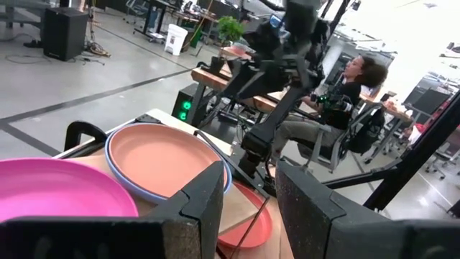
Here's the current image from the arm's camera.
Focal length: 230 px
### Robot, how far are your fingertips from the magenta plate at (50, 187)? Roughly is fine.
Approx. 27 centimetres.

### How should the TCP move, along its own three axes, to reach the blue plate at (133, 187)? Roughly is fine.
13 centimetres to the left; 11 centimetres down; 15 centimetres forward.

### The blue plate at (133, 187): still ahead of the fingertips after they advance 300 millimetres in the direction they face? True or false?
False.

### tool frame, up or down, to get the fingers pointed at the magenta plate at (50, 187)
Down.

